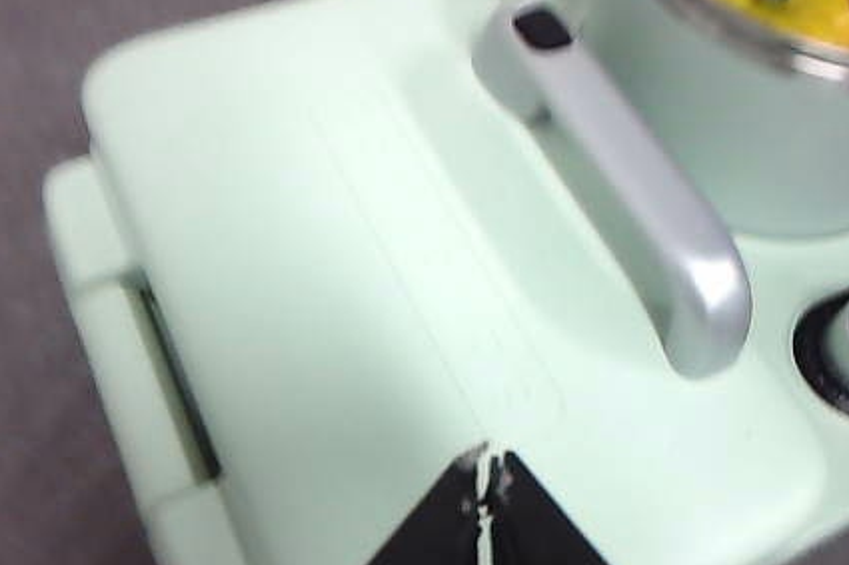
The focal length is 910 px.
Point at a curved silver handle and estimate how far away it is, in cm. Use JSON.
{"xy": [696, 290], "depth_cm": 26.0}
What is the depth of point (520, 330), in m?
0.283
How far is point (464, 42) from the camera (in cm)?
34.8
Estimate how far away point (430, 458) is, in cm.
25.8
